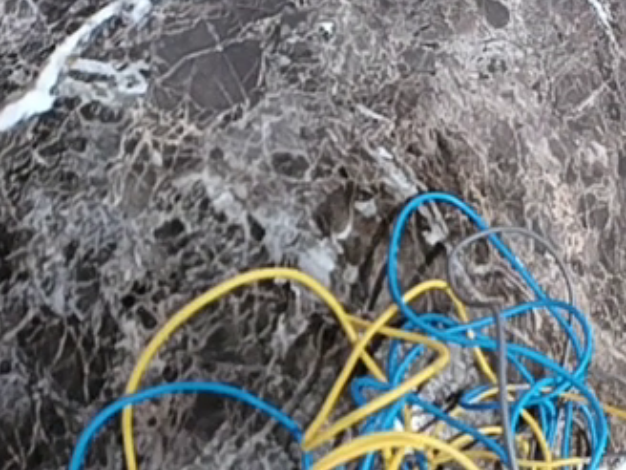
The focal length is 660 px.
How much further from the camera does the spot at <457, 52> appear to be than the spot at <245, 14> in m? Tell me briefly.
=> About 0.033 m further away.
How far apart are the spot at <575, 302> and the spot at <447, 373> in real space, point to point in m? Answer in a sentence.
=> My estimate is 0.061 m.
What's the distance to the spot at <447, 373> from the camera position in m? Tell me briefly.
=> Maybe 0.178 m.
